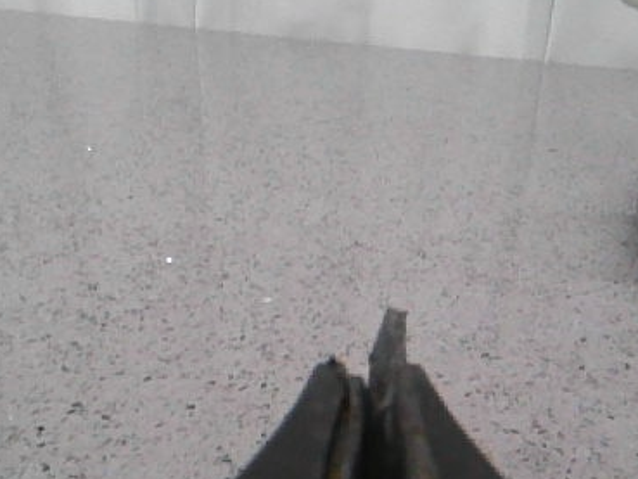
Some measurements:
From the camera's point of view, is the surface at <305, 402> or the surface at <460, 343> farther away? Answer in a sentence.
When the surface at <460, 343> and the surface at <305, 402> are compared by camera distance, the farther is the surface at <460, 343>.

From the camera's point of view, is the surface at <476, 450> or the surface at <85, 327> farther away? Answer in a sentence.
When the surface at <85, 327> and the surface at <476, 450> are compared by camera distance, the farther is the surface at <85, 327>.

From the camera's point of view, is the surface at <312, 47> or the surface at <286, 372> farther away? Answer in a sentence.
When the surface at <286, 372> and the surface at <312, 47> are compared by camera distance, the farther is the surface at <312, 47>.

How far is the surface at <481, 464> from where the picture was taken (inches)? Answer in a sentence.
The camera sees the surface at <481, 464> at a depth of 3.6 in.

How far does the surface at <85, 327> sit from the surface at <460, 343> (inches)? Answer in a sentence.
The estimated distance from the surface at <85, 327> to the surface at <460, 343> is 5.3 in.

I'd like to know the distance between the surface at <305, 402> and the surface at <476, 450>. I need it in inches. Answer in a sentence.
The straight-line distance between the surface at <305, 402> and the surface at <476, 450> is 1.0 in.

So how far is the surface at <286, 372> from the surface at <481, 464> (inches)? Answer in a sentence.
The vector from the surface at <286, 372> to the surface at <481, 464> has a length of 7.8 in.

